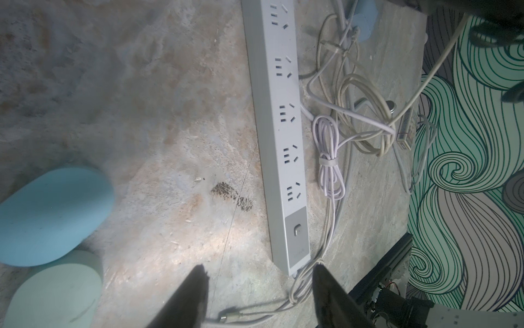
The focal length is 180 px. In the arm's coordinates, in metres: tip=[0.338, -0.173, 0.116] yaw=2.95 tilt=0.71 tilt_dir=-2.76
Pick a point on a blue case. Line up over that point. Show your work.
Blue case: at (53, 216)
Going straight down, the gripper lands at: (195, 211)
Error right in the image ≈ -0.090 m
Error up in the image ≈ 0.022 m, ignoring height (the point only appears below the landing spot because of the viewpoint)
Image right, in the arm's axes = (cos(yaw), sin(yaw)) = (cos(2.95), sin(2.95)) = (-0.982, 0.190)
Image up, in the arm's axes = (-sin(yaw), cos(yaw)) = (-0.190, -0.982)
Move = error right * image right + error up * image up = -0.090 * (-0.982, 0.190) + 0.022 * (-0.190, -0.982) = (0.084, -0.039) m
Goal = tip + move = (0.338, -0.173) + (0.084, -0.039) = (0.422, -0.212) m
Length of the move = sqrt(0.084^2 + (-0.039)^2) = 0.093 m
Lined up already (within 0.02 m)? 0.093 >= 0.02, so no
